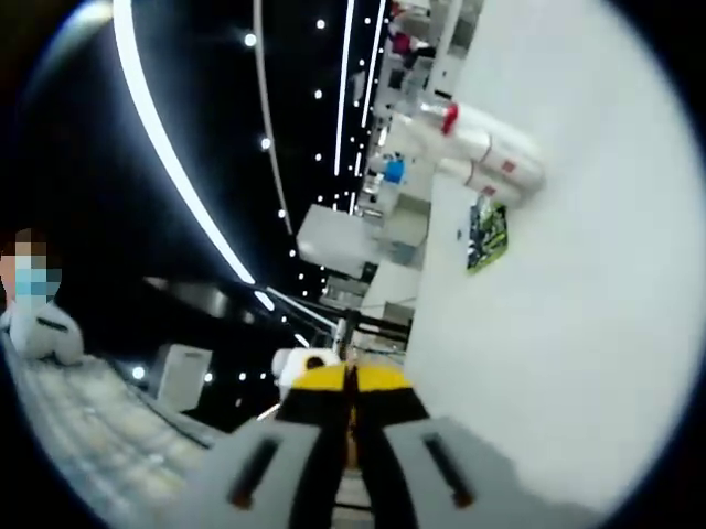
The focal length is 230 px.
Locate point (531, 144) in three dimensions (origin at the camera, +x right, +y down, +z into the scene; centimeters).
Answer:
(21.2, -13.8, 18.5)

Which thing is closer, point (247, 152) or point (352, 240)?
point (247, 152)

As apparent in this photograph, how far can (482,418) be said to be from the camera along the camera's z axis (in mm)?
168

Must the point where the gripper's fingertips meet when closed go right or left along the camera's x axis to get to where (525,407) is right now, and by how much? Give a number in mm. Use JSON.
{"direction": "right", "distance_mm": 133}

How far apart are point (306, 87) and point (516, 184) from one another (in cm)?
427.3

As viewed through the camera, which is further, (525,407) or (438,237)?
(438,237)

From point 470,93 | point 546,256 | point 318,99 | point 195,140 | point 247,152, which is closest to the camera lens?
point 546,256

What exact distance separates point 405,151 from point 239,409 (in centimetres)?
564.5

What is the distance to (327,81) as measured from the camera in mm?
3512

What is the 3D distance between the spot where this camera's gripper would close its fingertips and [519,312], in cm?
16.9

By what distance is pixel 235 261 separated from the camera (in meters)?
2.75

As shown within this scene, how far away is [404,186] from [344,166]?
3.24 meters

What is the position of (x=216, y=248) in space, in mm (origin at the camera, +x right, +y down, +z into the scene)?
(-1640, -155, 2450)

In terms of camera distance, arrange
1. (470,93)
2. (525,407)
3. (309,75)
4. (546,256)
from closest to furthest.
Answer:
1. (525,407)
2. (546,256)
3. (470,93)
4. (309,75)

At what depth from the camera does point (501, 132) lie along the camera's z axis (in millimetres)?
184

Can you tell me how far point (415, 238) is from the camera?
12.433ft

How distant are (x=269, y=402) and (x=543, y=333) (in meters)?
5.76

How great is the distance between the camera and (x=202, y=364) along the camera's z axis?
7.501 feet

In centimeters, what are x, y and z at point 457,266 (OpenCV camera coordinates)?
(19.6, 0.9, 40.2)

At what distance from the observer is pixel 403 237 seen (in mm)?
3840

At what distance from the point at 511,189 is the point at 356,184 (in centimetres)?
575.8

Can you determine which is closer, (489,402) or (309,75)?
(489,402)

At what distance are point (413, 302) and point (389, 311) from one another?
0.23 meters

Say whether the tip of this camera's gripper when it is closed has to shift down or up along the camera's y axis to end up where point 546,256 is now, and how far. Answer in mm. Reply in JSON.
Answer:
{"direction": "up", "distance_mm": 60}

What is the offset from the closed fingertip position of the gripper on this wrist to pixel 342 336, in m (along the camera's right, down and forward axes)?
(-0.039, 0.156, 0.496)

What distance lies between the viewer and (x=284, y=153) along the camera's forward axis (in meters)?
3.55

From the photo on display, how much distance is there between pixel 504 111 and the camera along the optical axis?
10.94 inches
